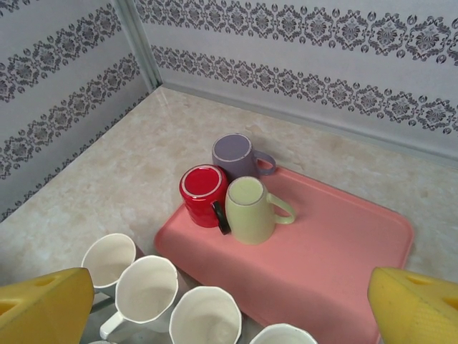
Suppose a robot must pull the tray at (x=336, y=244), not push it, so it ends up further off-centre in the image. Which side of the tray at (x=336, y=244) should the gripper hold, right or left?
right
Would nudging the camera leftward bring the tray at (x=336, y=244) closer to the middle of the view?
no
